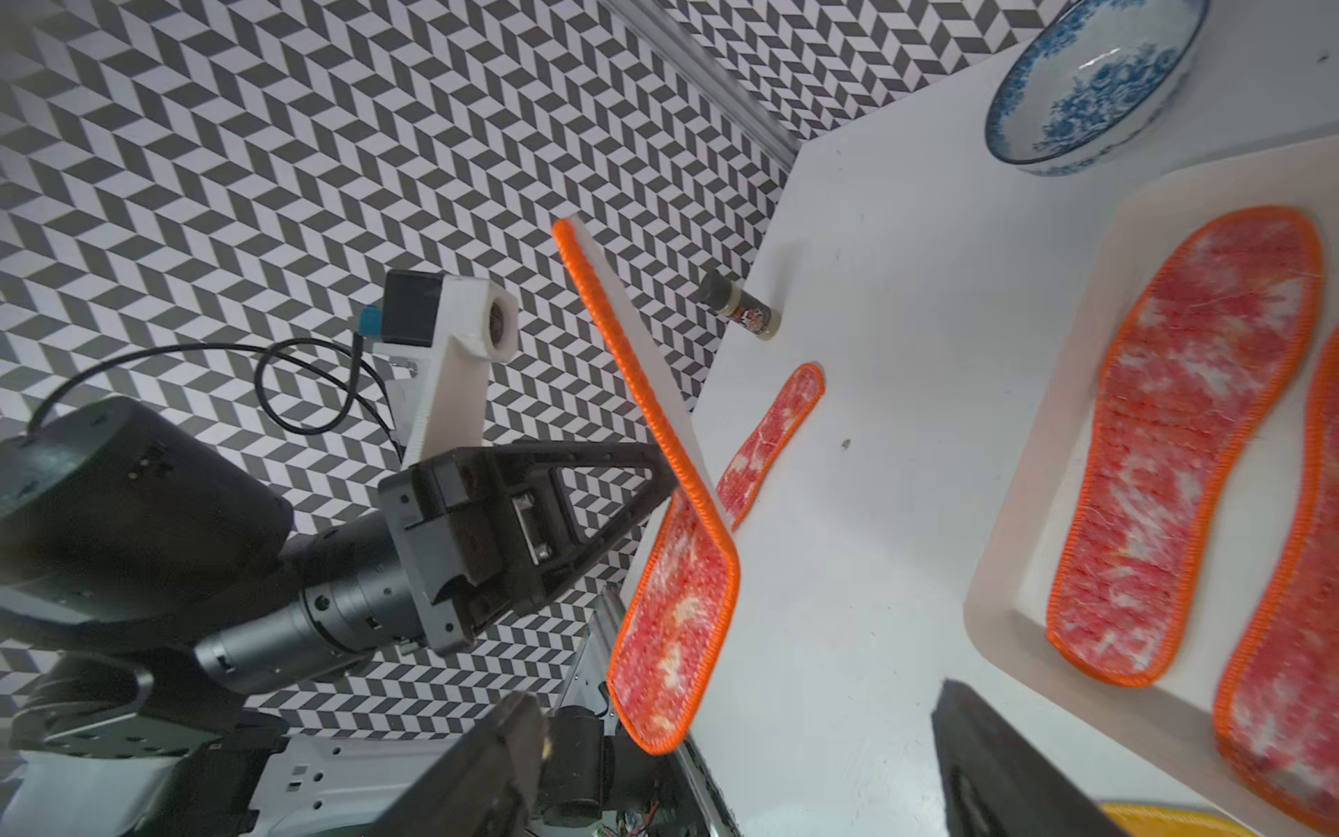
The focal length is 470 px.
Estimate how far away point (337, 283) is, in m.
0.516
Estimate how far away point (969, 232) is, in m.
0.392
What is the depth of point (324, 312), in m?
0.515
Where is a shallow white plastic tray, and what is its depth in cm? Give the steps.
Position in the image: (1160, 719)
Edges: (1138, 753), (1164, 177)
Apparent size = √((1164 - 1138)² + (753 - 177)²) = 577 px
Physical size ≈ 28.0 cm
Depth = focal length × physical size / apparent size = 470 × 28.0 / 577 = 22.8 cm
